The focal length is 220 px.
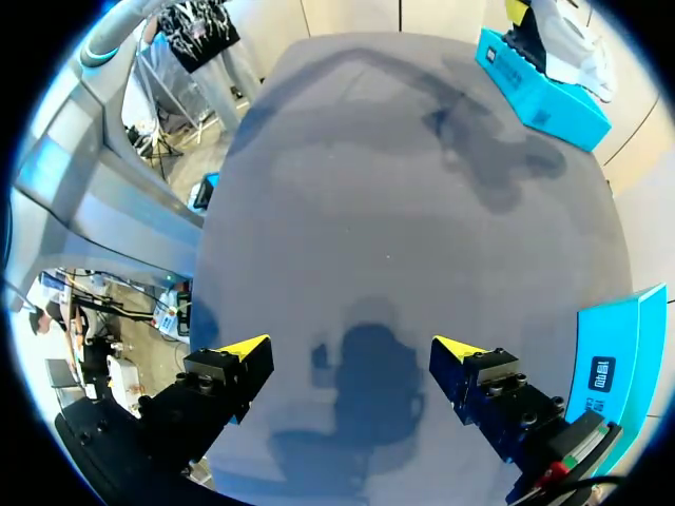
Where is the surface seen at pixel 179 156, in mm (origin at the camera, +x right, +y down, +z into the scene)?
(-1707, -1017, 1526)

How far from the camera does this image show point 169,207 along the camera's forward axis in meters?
0.471

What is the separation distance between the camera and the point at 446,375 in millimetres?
87

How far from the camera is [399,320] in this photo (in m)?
0.256

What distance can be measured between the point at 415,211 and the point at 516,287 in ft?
0.599

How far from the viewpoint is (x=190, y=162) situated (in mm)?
1458

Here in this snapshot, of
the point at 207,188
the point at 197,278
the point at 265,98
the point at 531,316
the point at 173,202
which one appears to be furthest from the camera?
the point at 207,188

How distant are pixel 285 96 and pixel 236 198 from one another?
0.942ft

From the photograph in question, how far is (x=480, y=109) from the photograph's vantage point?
1.106 ft

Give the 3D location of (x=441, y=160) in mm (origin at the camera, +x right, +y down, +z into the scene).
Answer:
(141, -156, 308)

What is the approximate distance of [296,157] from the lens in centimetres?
33.6

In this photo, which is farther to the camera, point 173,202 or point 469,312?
point 173,202

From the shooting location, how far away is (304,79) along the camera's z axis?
0.413m

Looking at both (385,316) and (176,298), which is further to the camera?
(176,298)

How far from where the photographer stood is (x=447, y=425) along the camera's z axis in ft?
0.692

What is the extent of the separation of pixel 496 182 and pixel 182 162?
2307mm

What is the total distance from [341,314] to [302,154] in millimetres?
263

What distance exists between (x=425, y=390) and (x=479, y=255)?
0.621 ft

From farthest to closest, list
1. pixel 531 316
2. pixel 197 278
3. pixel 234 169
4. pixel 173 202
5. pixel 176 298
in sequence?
pixel 176 298
pixel 173 202
pixel 234 169
pixel 197 278
pixel 531 316

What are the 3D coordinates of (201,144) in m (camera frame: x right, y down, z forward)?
(-1.383, -1.053, 1.497)

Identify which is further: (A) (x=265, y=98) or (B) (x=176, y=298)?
(B) (x=176, y=298)

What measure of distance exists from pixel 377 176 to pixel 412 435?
1.205 ft

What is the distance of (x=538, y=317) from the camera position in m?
0.230
